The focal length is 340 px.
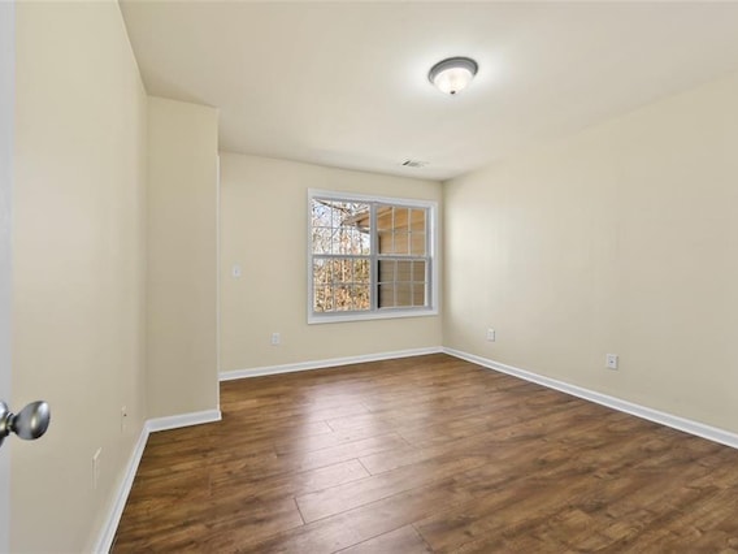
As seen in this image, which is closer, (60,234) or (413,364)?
(60,234)

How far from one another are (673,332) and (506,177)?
2.17 metres

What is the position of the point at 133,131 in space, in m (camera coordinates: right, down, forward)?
(-1.38, -0.85, 1.98)

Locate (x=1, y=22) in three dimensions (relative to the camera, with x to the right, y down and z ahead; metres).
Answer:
(-0.57, -0.39, 0.51)

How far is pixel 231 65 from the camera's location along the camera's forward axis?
83.4 inches

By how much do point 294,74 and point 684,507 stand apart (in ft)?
10.5

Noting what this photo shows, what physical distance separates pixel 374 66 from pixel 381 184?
234 cm

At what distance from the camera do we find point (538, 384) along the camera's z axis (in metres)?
3.53

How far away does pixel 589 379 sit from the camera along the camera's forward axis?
10.3 feet

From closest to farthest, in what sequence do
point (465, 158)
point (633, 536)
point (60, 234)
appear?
point (60, 234), point (633, 536), point (465, 158)

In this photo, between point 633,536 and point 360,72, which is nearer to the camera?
point 633,536

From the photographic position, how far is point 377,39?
191 cm

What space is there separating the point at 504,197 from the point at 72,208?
3.88 metres

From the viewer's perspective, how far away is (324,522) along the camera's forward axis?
5.08 ft

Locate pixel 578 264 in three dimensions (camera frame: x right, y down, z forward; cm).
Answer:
(193, -11, 322)

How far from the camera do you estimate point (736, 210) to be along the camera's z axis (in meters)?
2.30

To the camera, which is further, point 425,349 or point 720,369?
point 425,349

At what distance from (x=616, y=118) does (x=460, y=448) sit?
289cm

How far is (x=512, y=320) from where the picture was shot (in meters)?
3.87

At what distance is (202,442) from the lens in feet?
7.39

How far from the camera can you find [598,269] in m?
3.07

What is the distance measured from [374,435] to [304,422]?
1.82 ft

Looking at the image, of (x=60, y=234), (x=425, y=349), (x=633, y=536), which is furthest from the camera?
(x=425, y=349)
